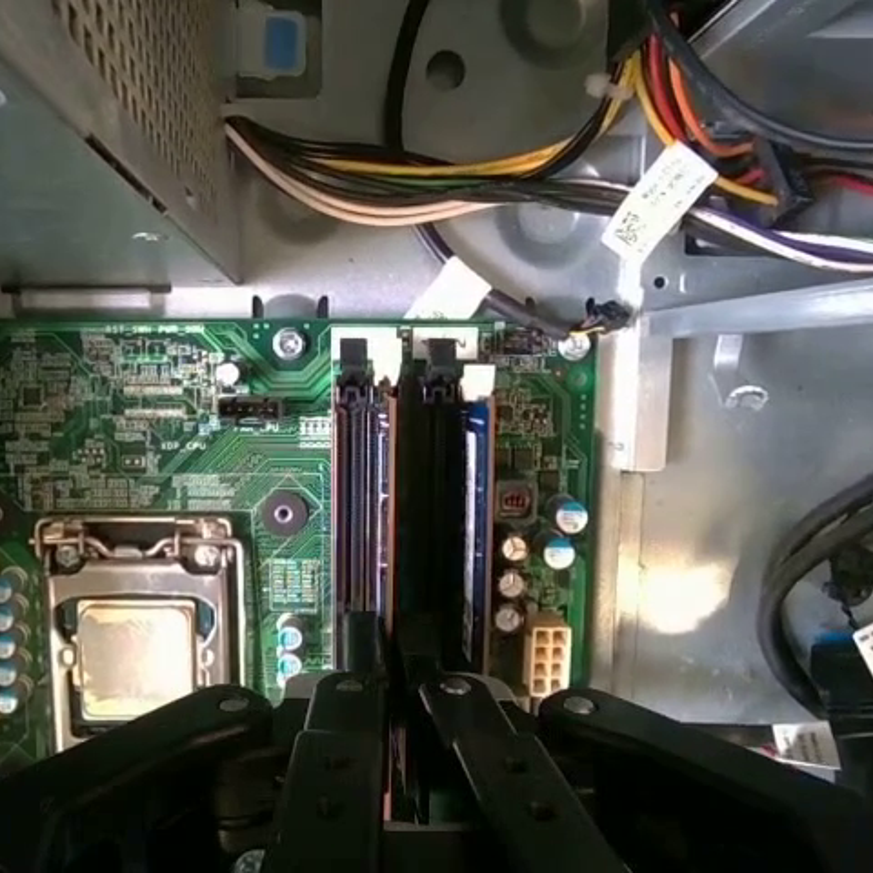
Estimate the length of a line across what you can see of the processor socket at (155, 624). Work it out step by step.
Actual size ≈ 5.0 cm
Endpoints: (50, 635), (243, 615)
Apparent size = √((243 - 50)² + (635 - 615)²) = 194 px
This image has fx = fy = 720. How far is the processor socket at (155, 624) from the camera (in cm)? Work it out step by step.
Distance from the camera = focal length × actual size / apparent size = 720 × 5.0 / 194 = 18.6 cm
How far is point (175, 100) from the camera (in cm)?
10.5
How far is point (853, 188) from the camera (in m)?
0.181
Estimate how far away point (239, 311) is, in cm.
18.9
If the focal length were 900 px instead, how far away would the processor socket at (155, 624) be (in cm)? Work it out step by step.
Distance from the camera = focal length × actual size / apparent size = 900 × 5.0 / 194 = 23.2 cm
